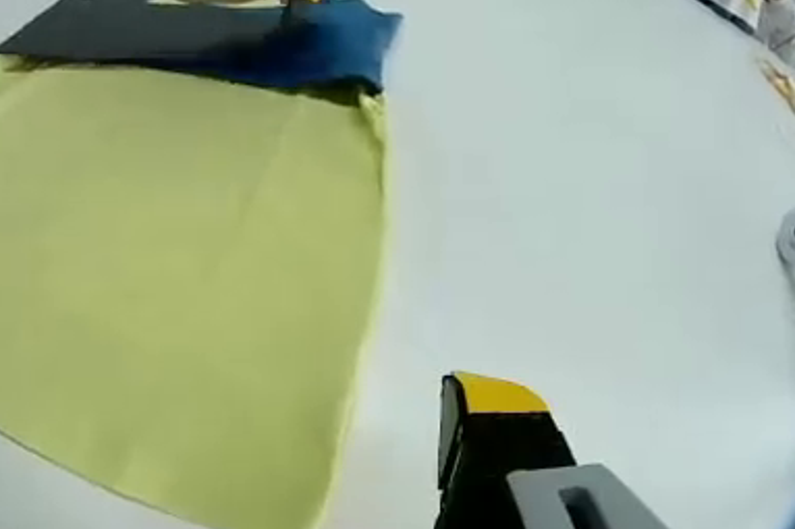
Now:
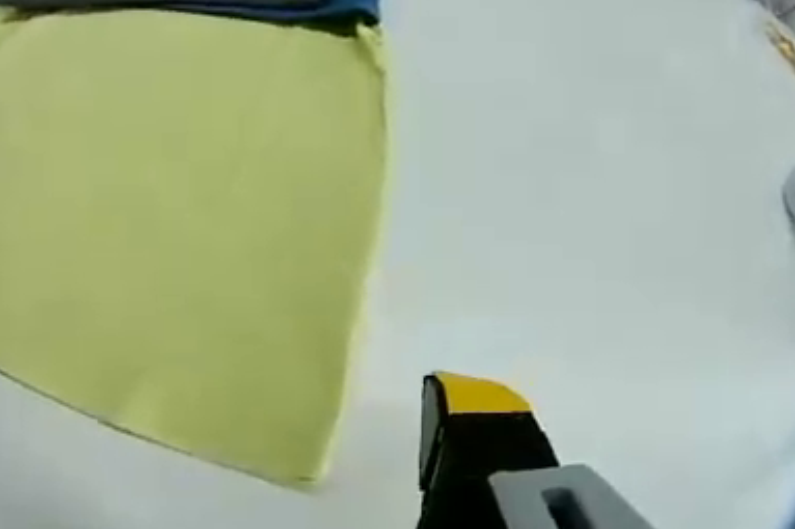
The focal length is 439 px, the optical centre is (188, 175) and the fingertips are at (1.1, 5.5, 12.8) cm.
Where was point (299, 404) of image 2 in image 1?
[291, 472]
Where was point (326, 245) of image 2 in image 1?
[323, 319]
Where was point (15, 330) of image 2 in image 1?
[11, 387]
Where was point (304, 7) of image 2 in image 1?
[307, 74]
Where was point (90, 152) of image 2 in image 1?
[91, 217]
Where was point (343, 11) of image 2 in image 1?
[345, 79]
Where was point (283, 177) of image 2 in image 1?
[282, 251]
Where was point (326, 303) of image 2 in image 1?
[322, 376]
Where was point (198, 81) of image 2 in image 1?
[200, 150]
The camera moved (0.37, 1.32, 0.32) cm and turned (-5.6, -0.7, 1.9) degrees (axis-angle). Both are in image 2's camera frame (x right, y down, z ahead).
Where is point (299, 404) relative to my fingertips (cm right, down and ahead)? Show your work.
In image 1: (291, 472)
Lens distortion: too large to triangulate
Depth ≈ 13.1 cm
Right of the camera ≈ 3.8 cm
Down from the camera ≈ 7.7 cm
From the fingertips = (right, down, depth) − fingertips = (3.8, 7.7, 13.1) − (1.1, 5.5, 12.8) = (2.7, 2.2, 0.3) cm
Between the fingers? no
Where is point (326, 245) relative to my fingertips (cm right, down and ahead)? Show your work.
In image 1: (323, 319)
Lens distortion: too large to triangulate
Depth ≈ 16.7 cm
Right of the camera ≈ 5.5 cm
Down from the camera ≈ 2.8 cm
From the fingertips = (right, down, depth) − fingertips = (5.5, 2.8, 16.7) − (1.1, 5.5, 12.8) = (4.4, -2.7, 3.9) cm
Between the fingers? no
